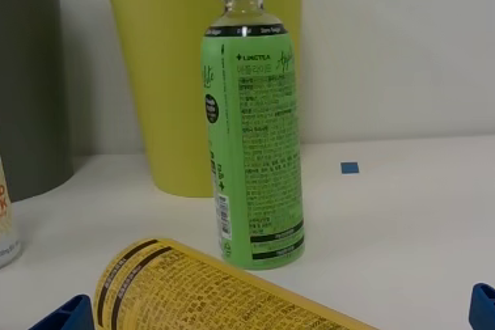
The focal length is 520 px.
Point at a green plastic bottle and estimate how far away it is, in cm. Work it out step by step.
Location: (253, 127)
Endpoints: (206, 118), (296, 112)
Size in the image = √((296 − 206)² + (118 − 112)²) = 90 px
Actual size ≈ 6.0 cm
Depth = focal length × actual size ÷ size in the image = 520 × 6.0 ÷ 90 = 34.7 cm
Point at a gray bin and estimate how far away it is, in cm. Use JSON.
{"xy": [16, 77], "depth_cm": 50.2}
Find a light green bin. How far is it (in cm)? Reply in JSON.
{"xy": [166, 63], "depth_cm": 46.4}
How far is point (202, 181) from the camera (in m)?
0.501
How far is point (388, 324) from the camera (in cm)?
29.7
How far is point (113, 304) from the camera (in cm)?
24.7
